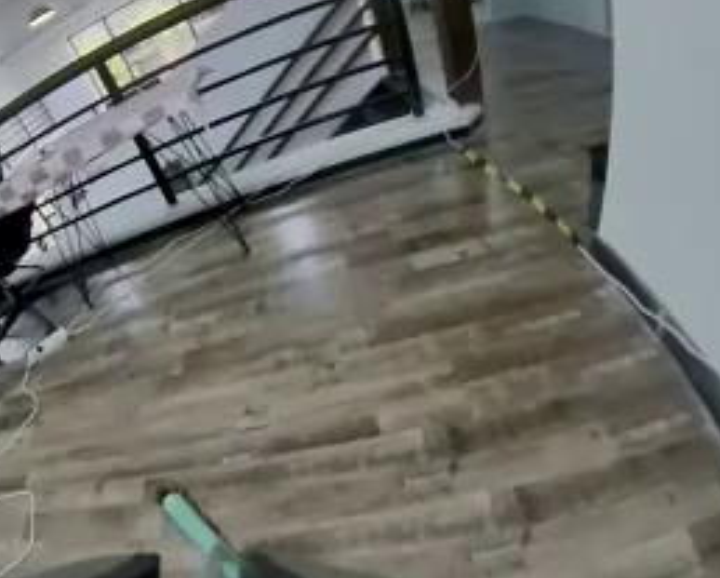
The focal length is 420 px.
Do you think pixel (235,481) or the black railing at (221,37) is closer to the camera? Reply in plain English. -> That would be pixel (235,481).
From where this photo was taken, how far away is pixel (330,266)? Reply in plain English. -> The depth is 1.65 m.
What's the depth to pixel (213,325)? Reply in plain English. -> Roughly 1.52 m from the viewpoint.
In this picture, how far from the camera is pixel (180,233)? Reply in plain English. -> Estimated at 2.14 m.
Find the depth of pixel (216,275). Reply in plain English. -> Approximately 1.77 m.
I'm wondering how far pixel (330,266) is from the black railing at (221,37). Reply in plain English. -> Around 1.33 m.
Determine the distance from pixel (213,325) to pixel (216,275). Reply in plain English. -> Close to 0.33 m.
